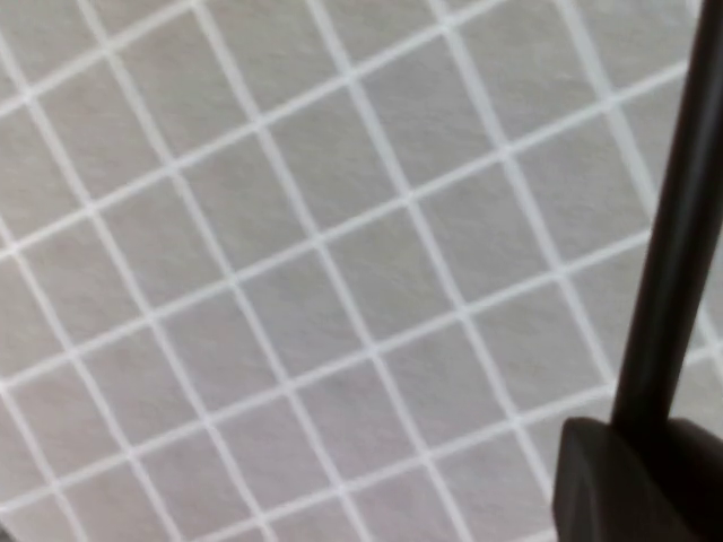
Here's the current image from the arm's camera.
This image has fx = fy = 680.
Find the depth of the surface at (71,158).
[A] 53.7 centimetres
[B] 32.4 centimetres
B
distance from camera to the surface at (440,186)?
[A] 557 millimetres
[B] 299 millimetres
B
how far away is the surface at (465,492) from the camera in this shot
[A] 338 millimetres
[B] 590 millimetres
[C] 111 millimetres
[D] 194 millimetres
A
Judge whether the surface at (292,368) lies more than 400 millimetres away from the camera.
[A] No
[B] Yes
A
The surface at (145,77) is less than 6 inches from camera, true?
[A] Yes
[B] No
B
